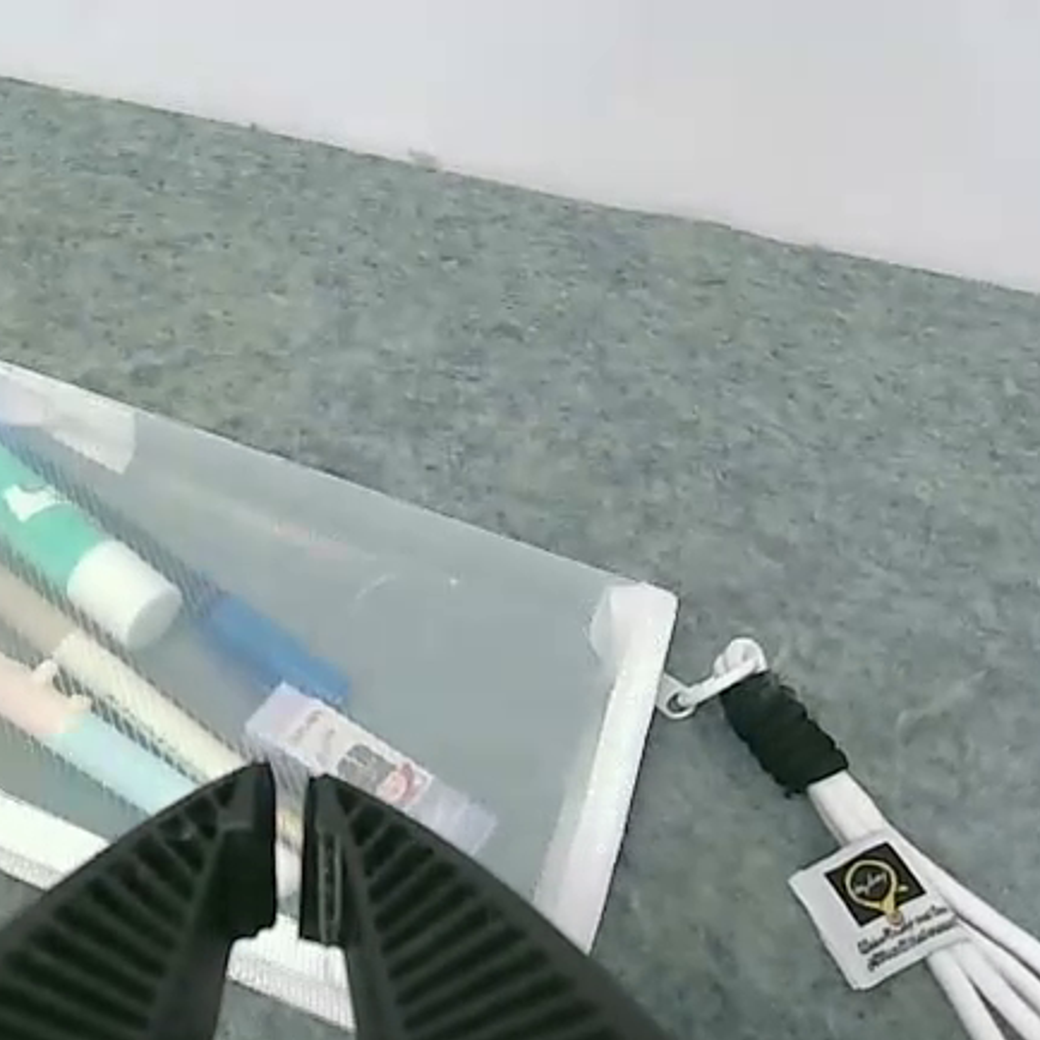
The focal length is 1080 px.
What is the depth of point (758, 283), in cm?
40.0
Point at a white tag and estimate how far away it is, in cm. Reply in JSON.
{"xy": [875, 892], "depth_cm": 25.4}
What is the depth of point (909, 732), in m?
0.290
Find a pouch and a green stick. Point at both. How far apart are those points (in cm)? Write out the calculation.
Pouch: at (408, 619), depth ≈ 29.0 cm
Green stick: at (46, 525), depth ≈ 29.0 cm
Offset in the image plane ≈ 10.0 cm
Depth offset = 29.0 - 29.0 = 0.0 cm
Straight-line distance = sqrt(offset in the image plane^2 + depth offset^2) = sqrt(10.0^2 + 0.0^2) = 10.0 cm
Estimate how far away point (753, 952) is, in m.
0.248
